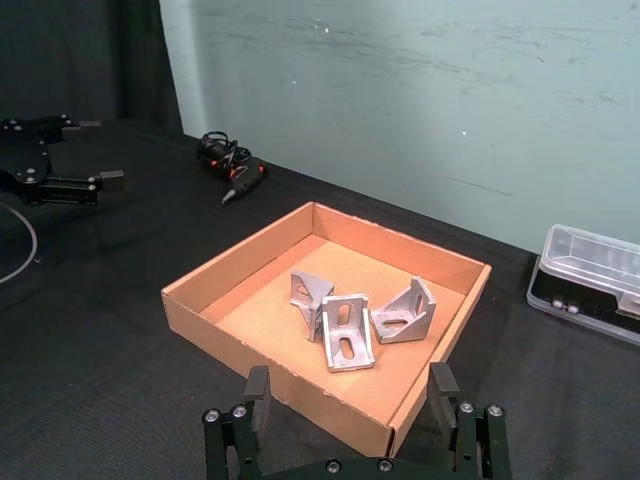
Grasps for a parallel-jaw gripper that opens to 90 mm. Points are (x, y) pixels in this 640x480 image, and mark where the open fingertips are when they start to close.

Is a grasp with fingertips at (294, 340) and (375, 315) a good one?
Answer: Yes

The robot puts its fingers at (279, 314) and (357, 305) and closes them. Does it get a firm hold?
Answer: Yes

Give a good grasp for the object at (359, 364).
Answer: [[303, 359], [337, 289]]

